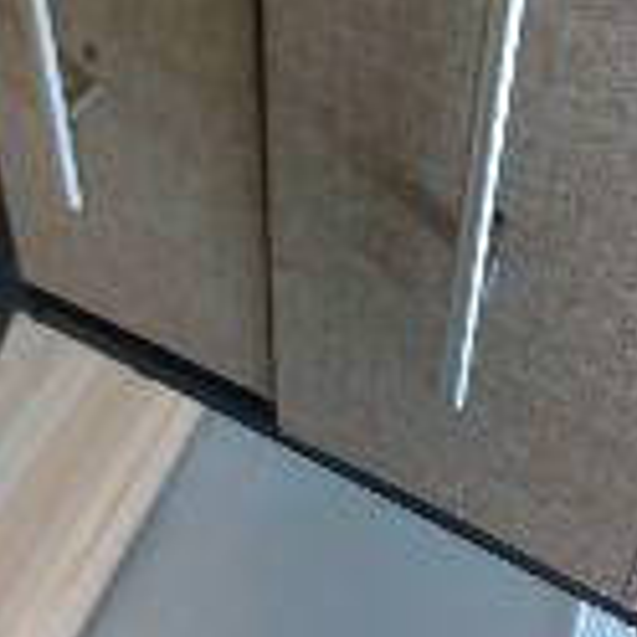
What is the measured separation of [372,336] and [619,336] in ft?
0.36

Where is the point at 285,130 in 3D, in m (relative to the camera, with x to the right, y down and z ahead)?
(-0.015, -0.062, 0.280)

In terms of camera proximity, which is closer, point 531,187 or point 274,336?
point 531,187

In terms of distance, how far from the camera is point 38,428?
0.55 metres

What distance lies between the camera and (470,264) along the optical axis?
0.23 m

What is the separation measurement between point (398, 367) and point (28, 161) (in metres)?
0.24

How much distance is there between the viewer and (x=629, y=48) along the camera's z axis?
0.21 m

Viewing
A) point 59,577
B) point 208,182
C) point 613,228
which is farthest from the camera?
point 59,577

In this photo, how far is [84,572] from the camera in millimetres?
651

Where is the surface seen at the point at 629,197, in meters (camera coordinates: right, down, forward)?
(0.112, -0.032, 0.229)

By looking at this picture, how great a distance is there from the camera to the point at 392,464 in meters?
0.34

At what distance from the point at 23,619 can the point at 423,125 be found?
51.8cm

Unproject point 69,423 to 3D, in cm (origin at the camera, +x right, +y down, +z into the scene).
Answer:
(-22.9, 7.3, 59.0)

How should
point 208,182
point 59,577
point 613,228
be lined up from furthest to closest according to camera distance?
1. point 59,577
2. point 208,182
3. point 613,228

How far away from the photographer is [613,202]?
0.761ft

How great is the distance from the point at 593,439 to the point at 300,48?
0.582 feet

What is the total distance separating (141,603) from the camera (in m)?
0.69

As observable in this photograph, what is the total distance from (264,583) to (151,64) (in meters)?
0.51

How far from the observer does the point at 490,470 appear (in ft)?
1.02

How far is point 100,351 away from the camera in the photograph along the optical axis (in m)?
0.43

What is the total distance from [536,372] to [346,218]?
0.10 m

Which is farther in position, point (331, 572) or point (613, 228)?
point (331, 572)

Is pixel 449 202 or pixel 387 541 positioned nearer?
pixel 449 202
